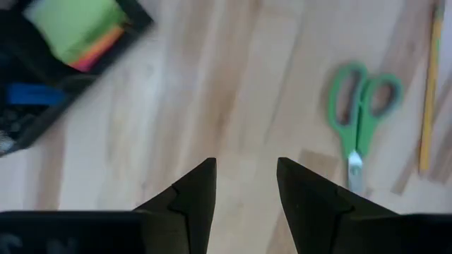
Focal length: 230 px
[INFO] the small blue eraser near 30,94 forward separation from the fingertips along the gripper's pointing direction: 5.0 inches.
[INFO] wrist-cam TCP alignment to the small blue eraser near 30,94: Left: 8.2 inches, then up: 0.4 inches.
